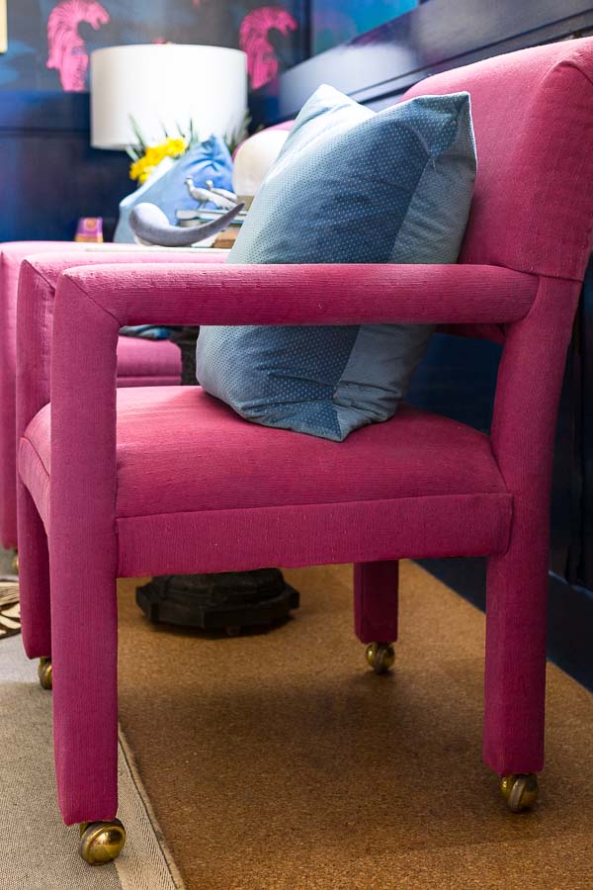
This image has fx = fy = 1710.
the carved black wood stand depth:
2.6 meters.
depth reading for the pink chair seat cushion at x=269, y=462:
2.0 meters.
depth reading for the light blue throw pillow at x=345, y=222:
2.1 meters.
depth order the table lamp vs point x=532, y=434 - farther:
The table lamp.
